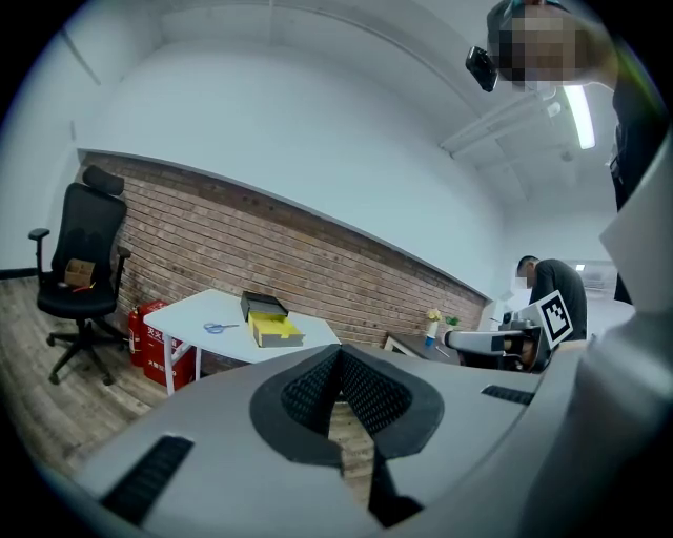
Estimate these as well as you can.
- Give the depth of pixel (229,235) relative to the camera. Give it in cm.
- 90 cm
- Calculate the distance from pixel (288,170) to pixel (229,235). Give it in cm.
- 56 cm
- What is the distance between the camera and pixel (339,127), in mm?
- 948 mm
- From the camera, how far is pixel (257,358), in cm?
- 43 cm
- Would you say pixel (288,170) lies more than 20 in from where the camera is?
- yep
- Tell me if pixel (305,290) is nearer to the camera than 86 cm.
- nope
